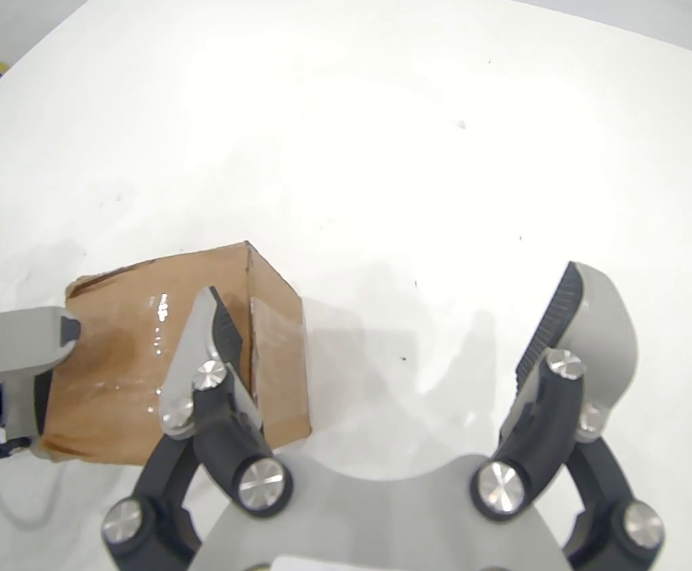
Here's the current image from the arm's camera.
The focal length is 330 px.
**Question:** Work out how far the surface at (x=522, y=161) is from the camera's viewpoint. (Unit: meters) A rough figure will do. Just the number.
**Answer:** 0.22

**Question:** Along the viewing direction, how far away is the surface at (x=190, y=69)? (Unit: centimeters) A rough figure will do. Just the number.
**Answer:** 31

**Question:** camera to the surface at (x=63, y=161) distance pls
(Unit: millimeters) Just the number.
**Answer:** 289

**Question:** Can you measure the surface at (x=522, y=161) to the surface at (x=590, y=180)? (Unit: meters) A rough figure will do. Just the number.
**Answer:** 0.05

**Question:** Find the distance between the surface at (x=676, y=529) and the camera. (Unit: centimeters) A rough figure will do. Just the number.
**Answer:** 14

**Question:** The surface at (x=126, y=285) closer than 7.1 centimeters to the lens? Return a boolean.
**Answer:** false

